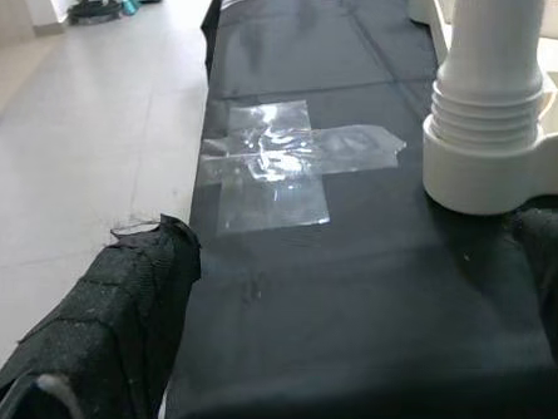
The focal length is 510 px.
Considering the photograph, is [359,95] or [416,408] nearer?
[416,408]

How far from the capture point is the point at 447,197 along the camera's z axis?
22.9 centimetres

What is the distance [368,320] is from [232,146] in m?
0.158

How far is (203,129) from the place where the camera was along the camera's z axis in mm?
334

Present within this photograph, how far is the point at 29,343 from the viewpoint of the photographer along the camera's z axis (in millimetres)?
67

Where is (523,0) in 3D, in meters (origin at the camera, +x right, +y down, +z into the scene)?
(0.092, -0.079, 0.181)

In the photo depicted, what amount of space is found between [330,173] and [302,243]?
0.199ft

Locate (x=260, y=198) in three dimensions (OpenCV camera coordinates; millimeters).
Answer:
(-9, -5, 256)

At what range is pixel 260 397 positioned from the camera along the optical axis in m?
0.164

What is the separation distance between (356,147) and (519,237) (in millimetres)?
197

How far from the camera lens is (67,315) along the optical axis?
0.071m

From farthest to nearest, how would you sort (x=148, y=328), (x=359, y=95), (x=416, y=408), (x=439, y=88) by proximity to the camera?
(x=359, y=95) → (x=439, y=88) → (x=416, y=408) → (x=148, y=328)

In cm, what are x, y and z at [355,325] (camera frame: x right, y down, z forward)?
(2.8, 4.1, 18.2)

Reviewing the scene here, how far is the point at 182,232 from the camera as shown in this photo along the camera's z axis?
9.8cm

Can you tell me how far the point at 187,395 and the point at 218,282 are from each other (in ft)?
0.165

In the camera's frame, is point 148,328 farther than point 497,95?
No

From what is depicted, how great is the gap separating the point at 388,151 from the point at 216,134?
0.109m

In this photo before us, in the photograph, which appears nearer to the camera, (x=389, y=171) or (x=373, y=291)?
(x=373, y=291)

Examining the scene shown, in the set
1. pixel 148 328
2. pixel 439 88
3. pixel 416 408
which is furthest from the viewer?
pixel 439 88

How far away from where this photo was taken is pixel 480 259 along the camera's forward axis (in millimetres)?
202

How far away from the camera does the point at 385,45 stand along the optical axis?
43.3 cm

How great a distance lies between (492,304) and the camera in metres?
0.183

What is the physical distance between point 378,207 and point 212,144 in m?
0.121
